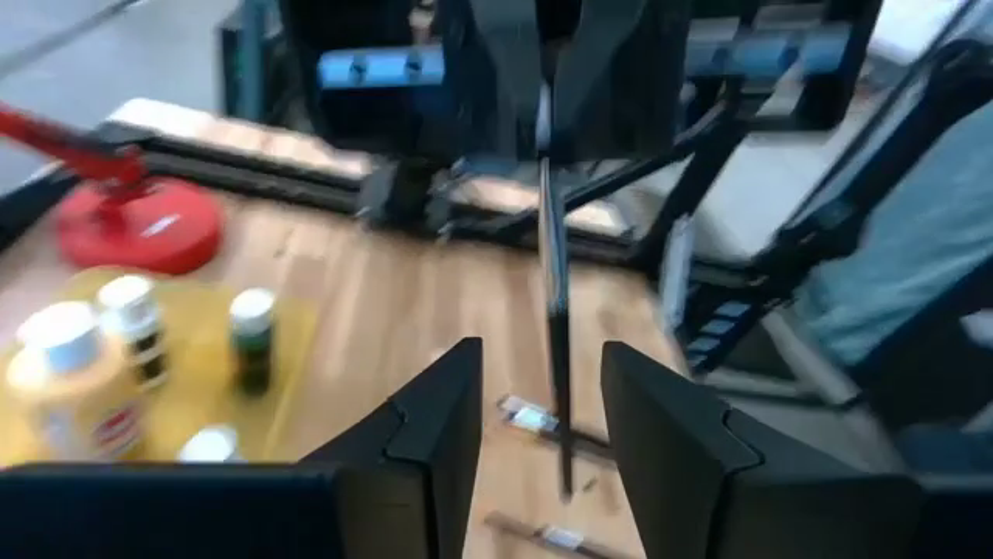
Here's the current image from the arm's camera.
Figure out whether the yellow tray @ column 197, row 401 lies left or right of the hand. left
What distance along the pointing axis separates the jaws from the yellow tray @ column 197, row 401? 26.0 cm
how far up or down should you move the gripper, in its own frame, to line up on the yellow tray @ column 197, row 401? 17.9 cm down
